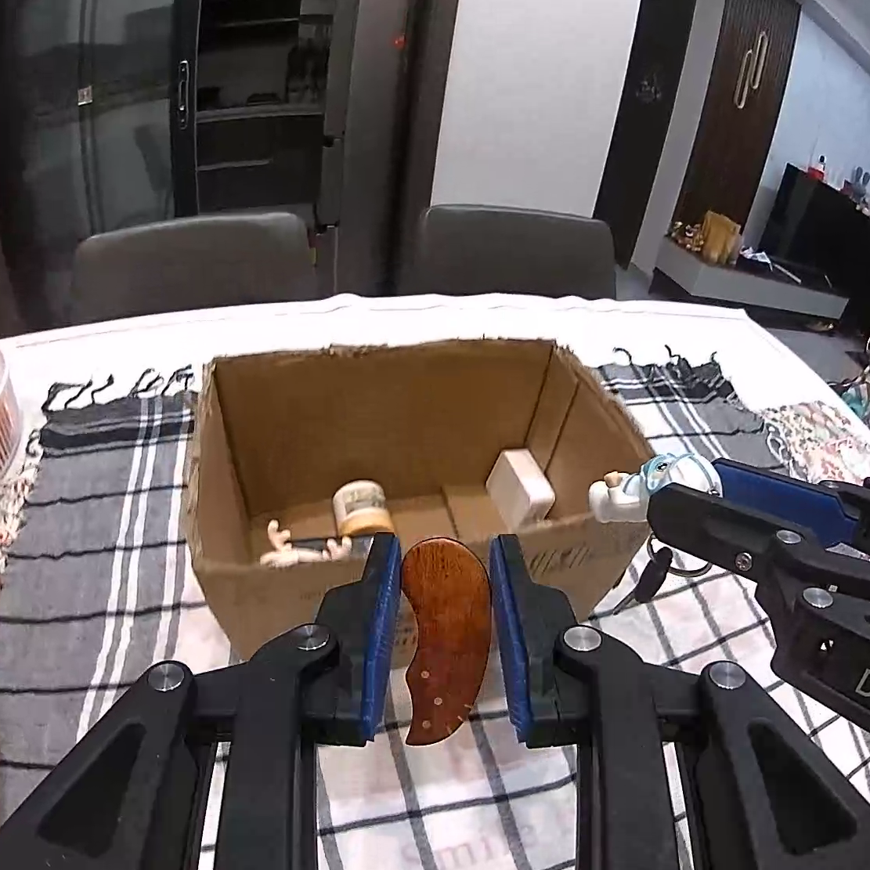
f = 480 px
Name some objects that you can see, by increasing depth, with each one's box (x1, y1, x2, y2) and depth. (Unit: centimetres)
- cardboard box: [184, 340, 652, 658]; 31.0 cm
- small jar: [332, 480, 395, 537]; 32.9 cm
- white box: [486, 449, 555, 532]; 35.3 cm
- gray chair: [71, 211, 316, 323]; 57.5 cm
- gray chair: [397, 205, 615, 299]; 71.1 cm

